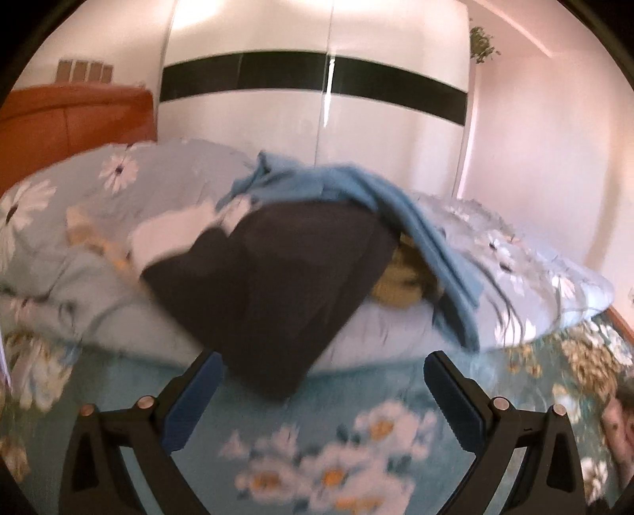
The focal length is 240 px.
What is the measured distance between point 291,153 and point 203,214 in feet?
4.180

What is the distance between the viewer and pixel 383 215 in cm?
30.1

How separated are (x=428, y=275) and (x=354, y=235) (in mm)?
133

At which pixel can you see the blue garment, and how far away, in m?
(416, 234), 0.269 m

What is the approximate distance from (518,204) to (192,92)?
2951mm

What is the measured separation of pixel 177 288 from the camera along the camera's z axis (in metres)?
0.190

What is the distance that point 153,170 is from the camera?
0.565m

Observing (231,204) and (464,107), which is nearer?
(231,204)

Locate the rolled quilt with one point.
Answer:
(535,277)

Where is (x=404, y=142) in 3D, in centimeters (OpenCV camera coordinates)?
(53.9, -88.7, 134.2)

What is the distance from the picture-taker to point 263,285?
0.706 feet

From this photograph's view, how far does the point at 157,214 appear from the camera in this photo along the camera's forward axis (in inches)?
20.20

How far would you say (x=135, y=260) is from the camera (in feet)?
0.611

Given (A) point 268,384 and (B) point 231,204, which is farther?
(B) point 231,204

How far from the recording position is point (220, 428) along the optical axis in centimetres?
20.8

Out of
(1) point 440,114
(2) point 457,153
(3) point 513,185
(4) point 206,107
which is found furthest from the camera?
(3) point 513,185

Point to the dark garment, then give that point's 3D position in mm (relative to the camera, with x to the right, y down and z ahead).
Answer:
(274,285), at (-43, 7, 219)

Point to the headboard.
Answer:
(75, 119)

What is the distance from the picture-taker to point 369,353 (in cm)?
28.1

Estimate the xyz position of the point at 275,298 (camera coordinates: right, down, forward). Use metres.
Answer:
(-0.042, 0.018, 0.221)

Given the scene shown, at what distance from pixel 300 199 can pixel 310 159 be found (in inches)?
48.12
